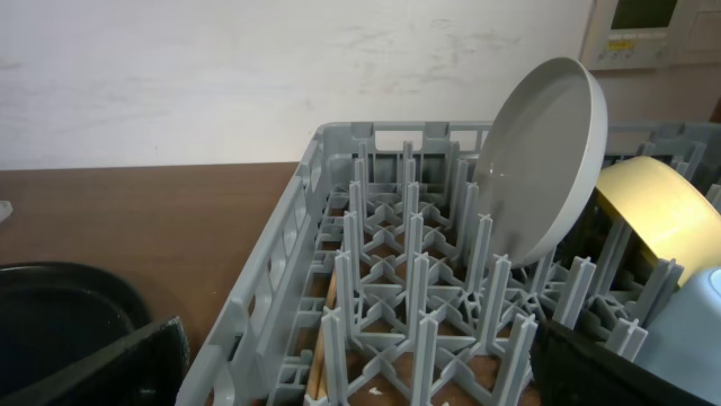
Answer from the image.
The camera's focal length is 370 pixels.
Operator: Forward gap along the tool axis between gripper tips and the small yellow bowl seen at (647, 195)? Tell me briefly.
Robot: 177 millimeters more.
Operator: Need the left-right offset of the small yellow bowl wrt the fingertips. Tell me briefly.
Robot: Maybe 214 millimeters to the right.
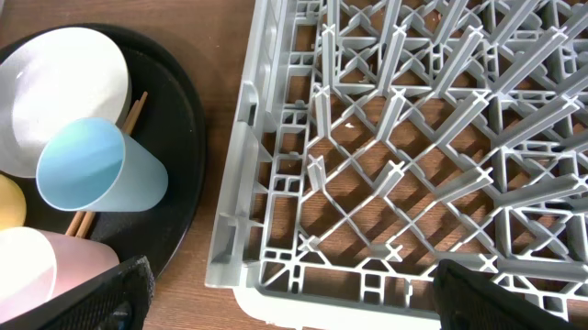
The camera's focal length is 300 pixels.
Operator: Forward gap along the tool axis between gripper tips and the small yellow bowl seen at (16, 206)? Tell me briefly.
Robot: 190 millimeters more.
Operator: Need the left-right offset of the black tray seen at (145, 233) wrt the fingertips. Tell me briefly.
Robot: Maybe 147 millimeters to the left.
